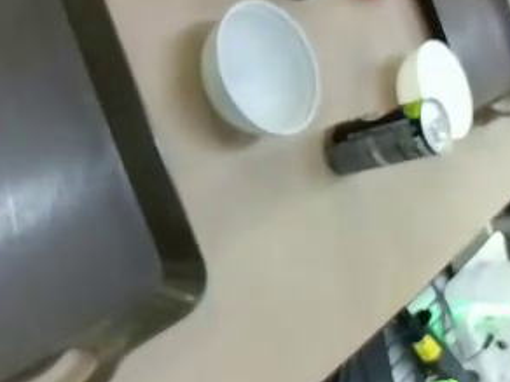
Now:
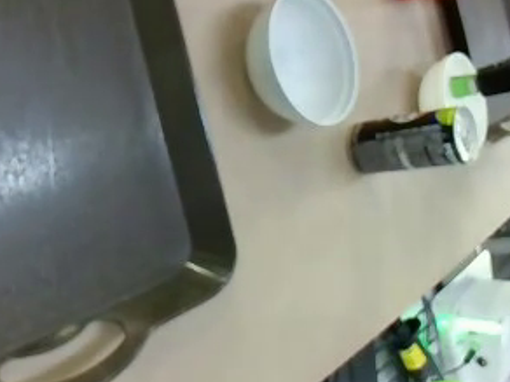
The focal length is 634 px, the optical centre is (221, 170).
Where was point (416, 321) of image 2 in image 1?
[427, 313]
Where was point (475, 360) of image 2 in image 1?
[495, 344]
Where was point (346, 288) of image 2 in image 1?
[334, 291]
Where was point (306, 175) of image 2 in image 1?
[279, 185]
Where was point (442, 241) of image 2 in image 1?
[437, 232]
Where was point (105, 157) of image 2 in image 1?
[65, 194]
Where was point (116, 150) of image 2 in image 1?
[75, 186]
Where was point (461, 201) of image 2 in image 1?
[455, 189]
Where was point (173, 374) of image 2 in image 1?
out of view
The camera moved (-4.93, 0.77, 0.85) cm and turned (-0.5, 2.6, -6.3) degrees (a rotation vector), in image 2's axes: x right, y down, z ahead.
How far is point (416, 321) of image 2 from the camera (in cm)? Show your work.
In image 1: (427, 313)
Lens distortion: too large to triangulate
Depth by eye ≈ 87.4 cm
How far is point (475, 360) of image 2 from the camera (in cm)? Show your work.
In image 1: (495, 344)
Lens distortion: too large to triangulate
Depth by eye ≈ 98.3 cm
